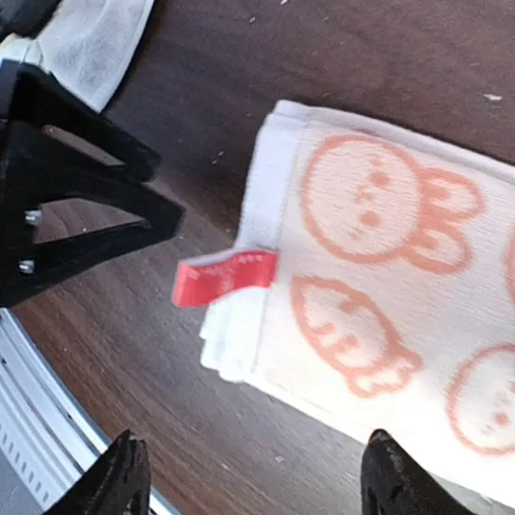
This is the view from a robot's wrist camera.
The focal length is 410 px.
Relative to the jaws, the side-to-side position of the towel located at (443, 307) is eight centimetres right.
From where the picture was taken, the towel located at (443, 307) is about fifteen centimetres away.
